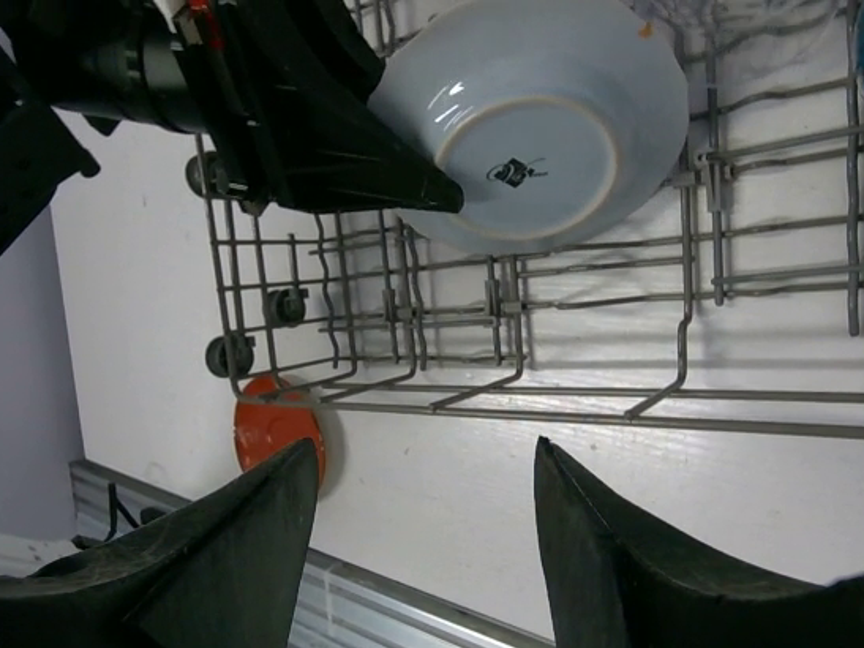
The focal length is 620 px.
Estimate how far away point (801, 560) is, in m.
0.306
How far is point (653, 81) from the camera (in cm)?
25.2
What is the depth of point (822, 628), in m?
0.039
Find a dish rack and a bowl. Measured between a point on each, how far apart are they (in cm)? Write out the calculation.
Dish rack: pixel (367, 316), depth ≈ 44.7 cm
Bowl: pixel (547, 103), depth ≈ 25.0 cm
Gap across the image ≈ 11.8 cm
Depth gap = 44.7 - 25.0 = 19.7 cm
Total distance = √(gap across the image² + depth gap²) = √(11.8² + 19.7²) = 23.0 cm
